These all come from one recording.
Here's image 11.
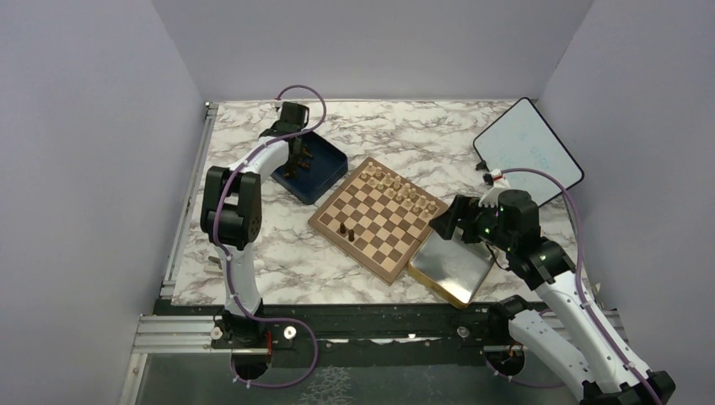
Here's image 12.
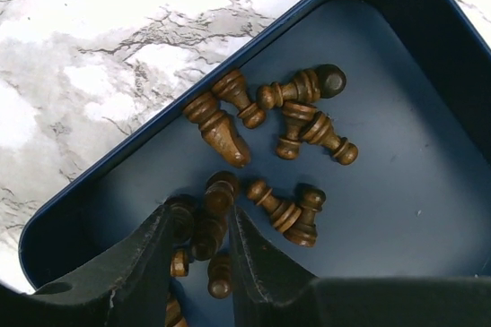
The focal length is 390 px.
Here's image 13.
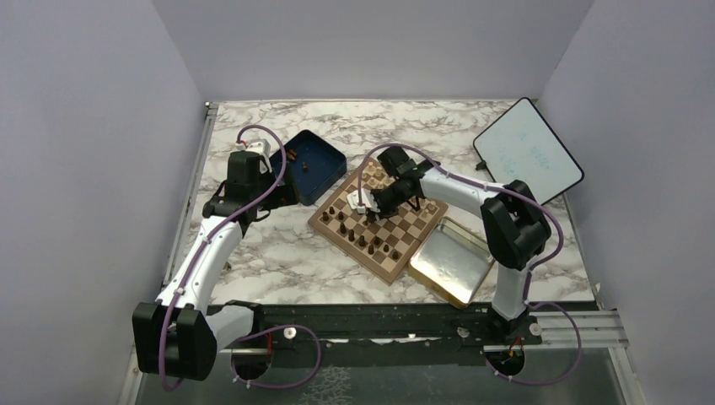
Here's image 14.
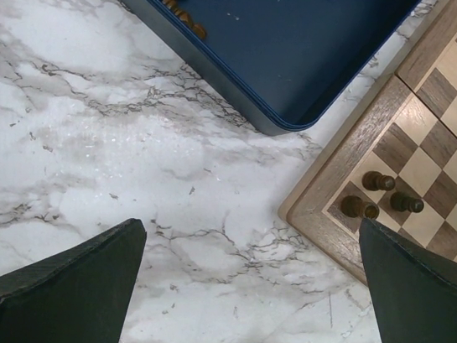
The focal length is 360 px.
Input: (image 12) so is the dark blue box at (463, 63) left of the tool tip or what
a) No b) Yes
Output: a
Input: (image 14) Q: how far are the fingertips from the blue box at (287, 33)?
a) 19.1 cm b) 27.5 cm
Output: a
